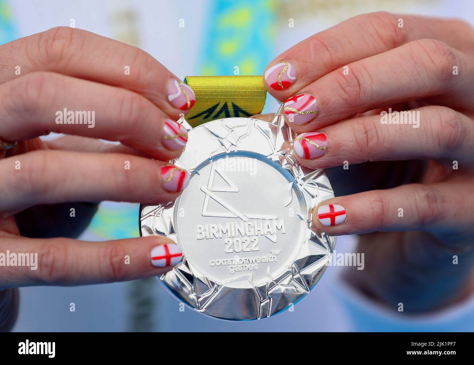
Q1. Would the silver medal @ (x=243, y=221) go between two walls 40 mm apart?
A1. no

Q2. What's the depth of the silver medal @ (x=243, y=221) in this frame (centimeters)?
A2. 17.1

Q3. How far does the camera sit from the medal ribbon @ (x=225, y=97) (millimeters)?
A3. 177

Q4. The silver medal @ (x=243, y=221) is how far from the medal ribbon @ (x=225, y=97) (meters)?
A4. 0.042

